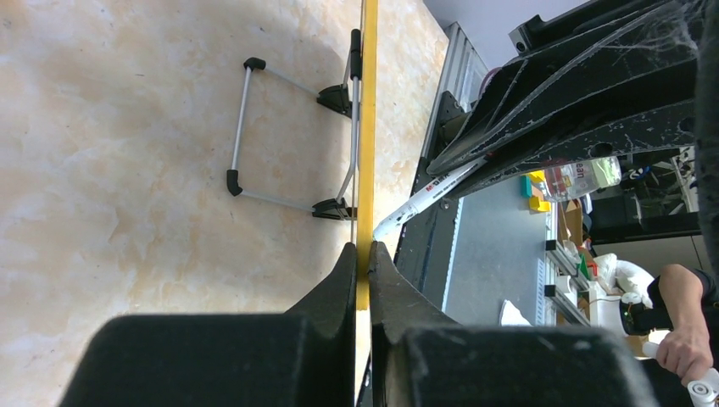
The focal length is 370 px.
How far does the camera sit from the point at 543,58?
7.29 inches

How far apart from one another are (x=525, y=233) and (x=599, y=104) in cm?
74.9

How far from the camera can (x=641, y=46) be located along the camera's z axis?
0.446 feet

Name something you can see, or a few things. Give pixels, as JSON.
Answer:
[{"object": "wire stand", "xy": [242, 127]}]

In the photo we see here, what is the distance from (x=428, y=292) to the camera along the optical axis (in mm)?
545

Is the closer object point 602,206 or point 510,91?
point 510,91

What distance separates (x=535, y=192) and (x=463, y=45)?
0.393 m

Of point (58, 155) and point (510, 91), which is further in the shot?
point (58, 155)

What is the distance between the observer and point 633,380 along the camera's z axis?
3.0 cm

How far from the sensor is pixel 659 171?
4.349m

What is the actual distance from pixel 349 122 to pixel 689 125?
15.45 inches

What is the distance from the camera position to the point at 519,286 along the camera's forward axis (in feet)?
2.553

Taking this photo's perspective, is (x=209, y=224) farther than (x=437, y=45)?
No

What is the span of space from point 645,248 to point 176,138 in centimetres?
469.6

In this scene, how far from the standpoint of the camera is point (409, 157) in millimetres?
586

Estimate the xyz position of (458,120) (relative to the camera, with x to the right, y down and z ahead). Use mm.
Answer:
(158, -141, 625)

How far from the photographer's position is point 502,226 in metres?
0.770

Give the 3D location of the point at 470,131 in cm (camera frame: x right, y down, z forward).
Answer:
(6.0, -4.1, 21.0)
